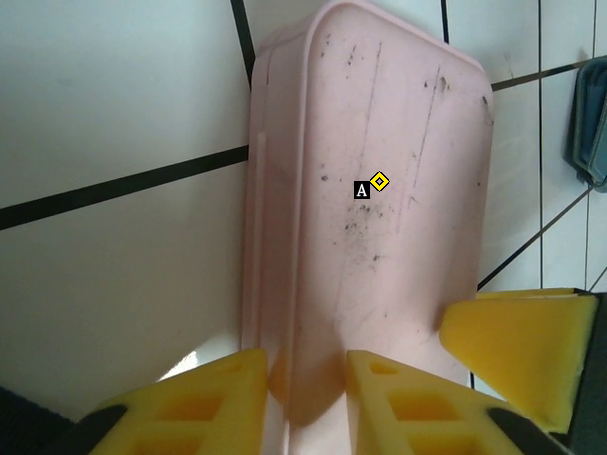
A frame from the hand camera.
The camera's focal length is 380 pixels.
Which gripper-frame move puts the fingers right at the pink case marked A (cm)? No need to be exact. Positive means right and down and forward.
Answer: (2, -4, 2)
